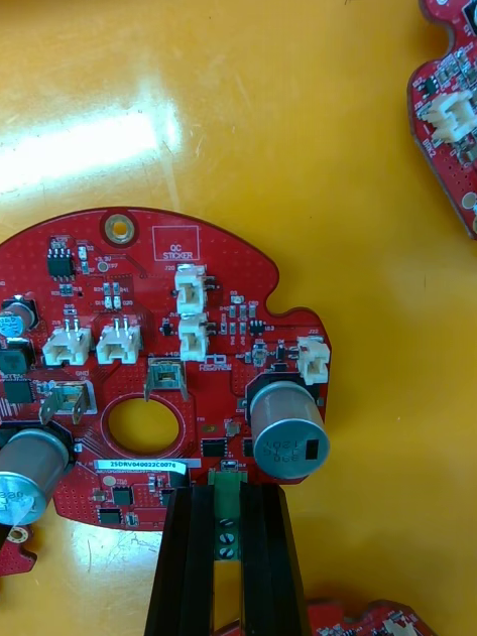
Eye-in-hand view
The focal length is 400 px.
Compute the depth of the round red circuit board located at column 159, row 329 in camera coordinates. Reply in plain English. The round red circuit board located at column 159, row 329 is at a depth of 0.087 m.
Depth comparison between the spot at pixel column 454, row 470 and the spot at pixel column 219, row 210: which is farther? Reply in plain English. Measured from the camera, the farther of the spot at pixel column 454, row 470 and the spot at pixel column 219, row 210 is the spot at pixel column 454, row 470.
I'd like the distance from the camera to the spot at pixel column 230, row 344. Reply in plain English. The camera sees the spot at pixel column 230, row 344 at a depth of 0.092 m.
